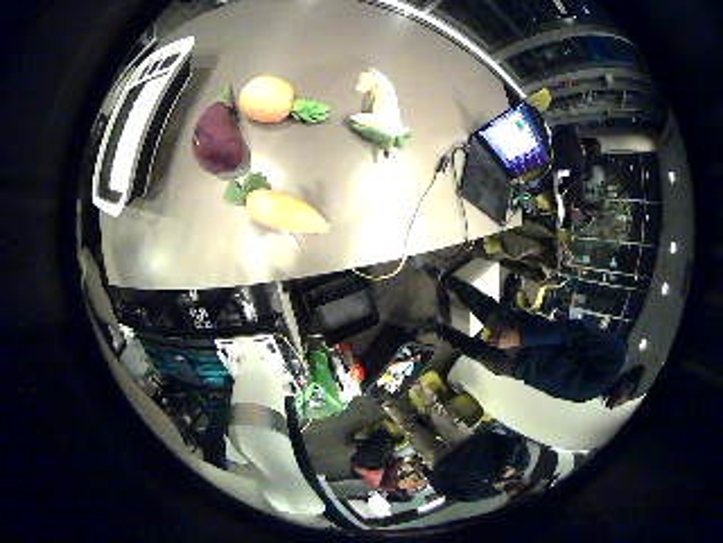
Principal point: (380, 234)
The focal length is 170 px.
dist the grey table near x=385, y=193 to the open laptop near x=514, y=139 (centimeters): 55.8
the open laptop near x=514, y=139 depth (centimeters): 49.3
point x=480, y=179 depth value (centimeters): 56.1
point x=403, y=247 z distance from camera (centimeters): 43.9
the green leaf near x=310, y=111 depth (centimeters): 28.2
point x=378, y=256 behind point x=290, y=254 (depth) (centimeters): 9.3
